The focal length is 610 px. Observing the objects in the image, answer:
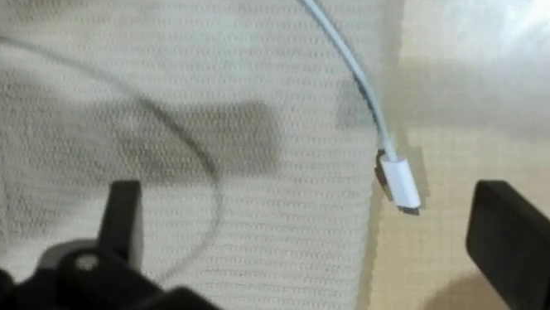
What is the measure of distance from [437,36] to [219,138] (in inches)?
4.01

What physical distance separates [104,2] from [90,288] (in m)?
0.174

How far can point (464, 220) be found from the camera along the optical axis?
0.961 feet

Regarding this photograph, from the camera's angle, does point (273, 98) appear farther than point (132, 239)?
Yes

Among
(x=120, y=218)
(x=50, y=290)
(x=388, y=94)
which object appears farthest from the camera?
(x=388, y=94)

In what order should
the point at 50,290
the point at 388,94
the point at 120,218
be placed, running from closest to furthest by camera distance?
1. the point at 50,290
2. the point at 120,218
3. the point at 388,94

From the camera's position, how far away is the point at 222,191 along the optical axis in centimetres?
27.3

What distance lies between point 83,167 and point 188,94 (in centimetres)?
5.8

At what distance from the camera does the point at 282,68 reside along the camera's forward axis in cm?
26.1

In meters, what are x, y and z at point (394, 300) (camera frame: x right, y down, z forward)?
(0.056, 0.070, 0.304)

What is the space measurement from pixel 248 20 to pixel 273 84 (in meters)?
0.029

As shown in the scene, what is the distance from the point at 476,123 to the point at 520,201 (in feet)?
0.438

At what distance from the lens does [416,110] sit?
0.275m

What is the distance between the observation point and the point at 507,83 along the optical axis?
27.4cm

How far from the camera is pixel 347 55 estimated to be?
260 millimetres

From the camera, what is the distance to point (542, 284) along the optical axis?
138 millimetres

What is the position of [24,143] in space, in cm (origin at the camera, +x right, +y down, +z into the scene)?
(-11.2, -0.5, 26.0)

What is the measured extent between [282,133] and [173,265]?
8.0 cm

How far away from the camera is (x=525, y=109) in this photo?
0.278 meters

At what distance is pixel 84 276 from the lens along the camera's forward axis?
107 millimetres

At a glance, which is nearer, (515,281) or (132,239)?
(132,239)

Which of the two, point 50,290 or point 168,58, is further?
point 168,58

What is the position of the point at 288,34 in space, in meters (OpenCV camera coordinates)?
(0.005, -0.051, 0.257)
